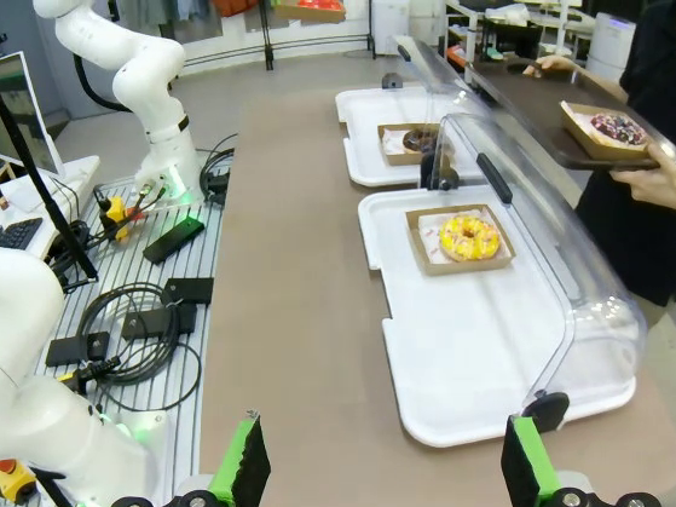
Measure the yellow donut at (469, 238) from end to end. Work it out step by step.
Actual size ≈ 9.1 cm
Edge pixels: (440, 238), (498, 238)
Size in the image = 498 - 440 = 58 px
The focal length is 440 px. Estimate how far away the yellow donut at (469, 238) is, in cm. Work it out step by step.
Distance = focal length × actual size / size in the image = 440 × 9.1 / 58 = 69.0 cm
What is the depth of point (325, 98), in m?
1.11
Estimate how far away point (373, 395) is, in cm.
52.0
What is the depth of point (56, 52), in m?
2.90
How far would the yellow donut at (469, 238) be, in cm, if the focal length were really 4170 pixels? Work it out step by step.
Distance = focal length × actual size / size in the image = 4170 × 9.1 / 58 = 654.3 cm
